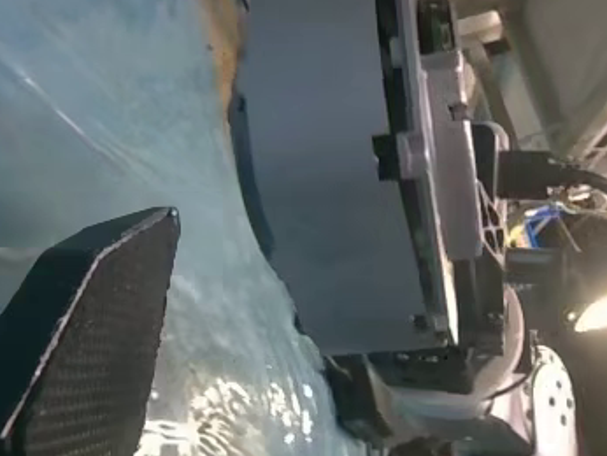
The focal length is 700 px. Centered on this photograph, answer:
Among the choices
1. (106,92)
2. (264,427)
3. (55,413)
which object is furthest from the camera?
(264,427)

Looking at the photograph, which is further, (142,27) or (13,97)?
(142,27)

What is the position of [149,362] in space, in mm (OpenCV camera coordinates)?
(-21, 19, 99)

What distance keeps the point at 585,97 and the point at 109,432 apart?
3.039 ft

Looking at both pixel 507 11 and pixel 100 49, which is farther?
pixel 507 11

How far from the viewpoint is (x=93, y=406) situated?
0.252 ft

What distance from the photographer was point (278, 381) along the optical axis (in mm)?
506

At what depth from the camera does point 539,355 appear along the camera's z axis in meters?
0.310

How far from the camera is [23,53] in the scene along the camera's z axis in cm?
25.3

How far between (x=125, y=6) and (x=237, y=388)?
235 millimetres

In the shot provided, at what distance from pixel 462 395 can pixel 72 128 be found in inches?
7.21

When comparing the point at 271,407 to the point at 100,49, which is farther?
the point at 271,407

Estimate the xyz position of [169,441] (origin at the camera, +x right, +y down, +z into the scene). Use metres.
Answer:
(-0.053, 0.084, 0.284)

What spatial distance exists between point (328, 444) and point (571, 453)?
0.325m

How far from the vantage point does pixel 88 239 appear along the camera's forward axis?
85 millimetres

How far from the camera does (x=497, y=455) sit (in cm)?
33.1

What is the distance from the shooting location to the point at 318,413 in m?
0.633

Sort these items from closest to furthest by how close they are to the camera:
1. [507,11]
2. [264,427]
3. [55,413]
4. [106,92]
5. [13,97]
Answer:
[55,413] → [13,97] → [106,92] → [264,427] → [507,11]

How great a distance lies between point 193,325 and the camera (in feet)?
1.176

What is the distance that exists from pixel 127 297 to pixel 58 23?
0.795ft

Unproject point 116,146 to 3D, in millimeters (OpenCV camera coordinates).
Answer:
(-87, -38, 324)

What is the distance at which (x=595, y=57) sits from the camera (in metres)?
0.810
